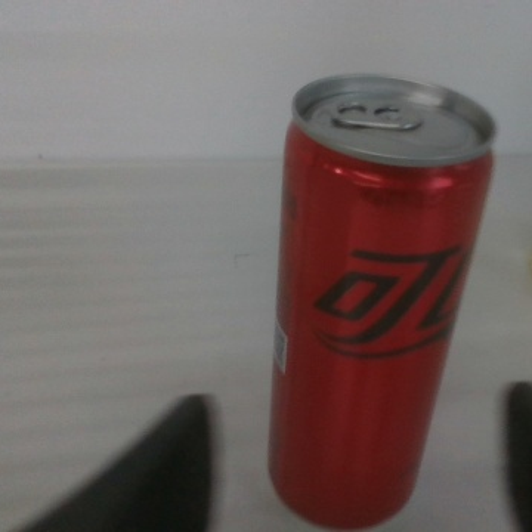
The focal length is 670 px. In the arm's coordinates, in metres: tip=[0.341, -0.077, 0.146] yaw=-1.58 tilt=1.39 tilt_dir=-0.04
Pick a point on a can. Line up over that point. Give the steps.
Can: at (374, 296)
Where the gripper would land: below the picture
Error right in the picture ≈ 0.004 m
Error up in the picture ≈ 0.058 m
Picture right, in the arm's axes = (cos(yaw), sin(yaw)) = (cos(-1.58), sin(-1.58)) = (-0.009, -1.000)
Picture up, in the arm's axes = (-sin(yaw), cos(yaw)) = (1.000, -0.009)
Move = error right · picture right + error up · picture up = 0.004 · (-0.009, -1.000) + 0.058 · (1.000, -0.009) = (0.058, -0.005) m
New position = tip + move = (0.341, -0.077) + (0.058, -0.005) = (0.399, -0.082) m
Length of the move = √(0.058² + (-0.005)²) = 0.058 m
Lined up before moving (within 0.02 m)? 0.058 ≥ 0.02, so no
